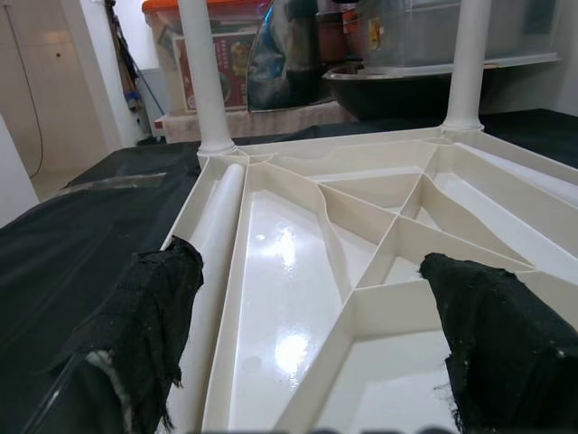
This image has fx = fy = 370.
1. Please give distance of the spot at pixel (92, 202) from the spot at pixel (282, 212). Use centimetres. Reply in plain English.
The actual distance between the spot at pixel (92, 202) and the spot at pixel (282, 212) is close to 24.5cm.
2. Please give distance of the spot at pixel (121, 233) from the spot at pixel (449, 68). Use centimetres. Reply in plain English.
The actual distance between the spot at pixel (121, 233) and the spot at pixel (449, 68) is close to 54.4cm.
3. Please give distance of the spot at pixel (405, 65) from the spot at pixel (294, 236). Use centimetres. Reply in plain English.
The actual distance between the spot at pixel (405, 65) and the spot at pixel (294, 236) is close to 45.2cm.
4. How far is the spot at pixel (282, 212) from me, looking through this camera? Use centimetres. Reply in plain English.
From the viewpoint of this photo, the spot at pixel (282, 212) is 35.6cm away.
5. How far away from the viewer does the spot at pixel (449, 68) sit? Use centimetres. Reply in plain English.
The z-distance from the camera to the spot at pixel (449, 68) is 59.4cm.
